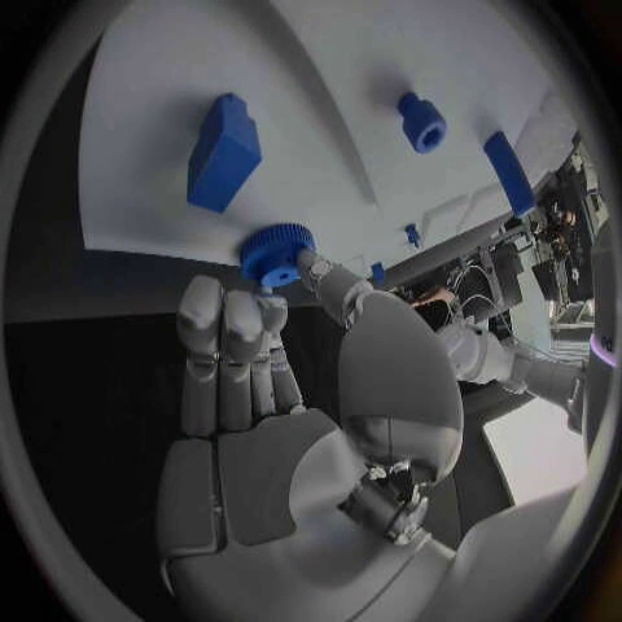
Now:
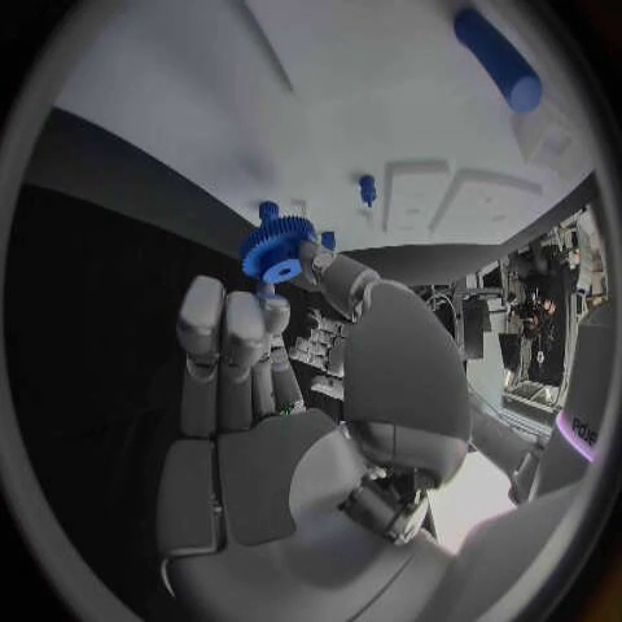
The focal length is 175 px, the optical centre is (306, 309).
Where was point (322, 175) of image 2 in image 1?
[379, 236]
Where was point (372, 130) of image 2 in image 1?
[417, 201]
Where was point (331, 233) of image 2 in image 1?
[380, 265]
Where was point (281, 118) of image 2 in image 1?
[359, 217]
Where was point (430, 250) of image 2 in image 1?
[456, 238]
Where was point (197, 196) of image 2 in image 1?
hidden
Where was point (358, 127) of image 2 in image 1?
[408, 204]
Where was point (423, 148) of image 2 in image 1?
[449, 195]
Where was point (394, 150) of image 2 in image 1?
[430, 205]
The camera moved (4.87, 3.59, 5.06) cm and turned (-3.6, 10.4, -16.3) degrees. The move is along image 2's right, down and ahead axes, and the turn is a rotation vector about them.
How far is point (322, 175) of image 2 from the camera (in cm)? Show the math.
In image 1: (379, 236)
Lens distortion: too large to triangulate
Depth ≈ 12.9 cm
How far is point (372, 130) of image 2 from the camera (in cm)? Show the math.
In image 1: (417, 201)
Lens distortion: too large to triangulate
Depth ≈ 8.4 cm
